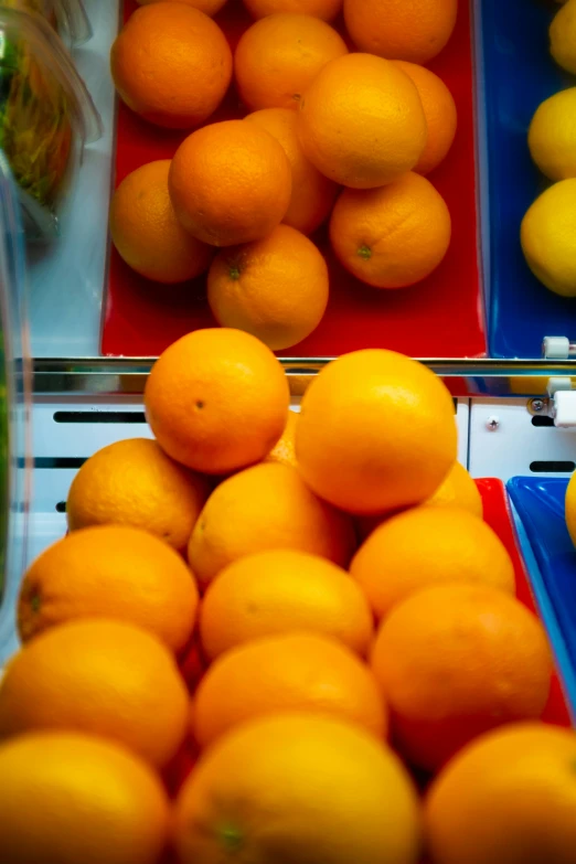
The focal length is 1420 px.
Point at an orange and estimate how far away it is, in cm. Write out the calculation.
Position in the image: (286, 684)
Edge pixels: (195, 693), (374, 680)
Span in the image = √((374 − 195)² + (693 − 680)²) = 179 px
Real span ≈ 6.8 cm
Depth = focal length × real span / span in the image = 1420 × 6.8 / 179 = 53.9 cm
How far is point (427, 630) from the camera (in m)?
0.557
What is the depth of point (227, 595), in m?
0.593
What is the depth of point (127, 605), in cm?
59.1
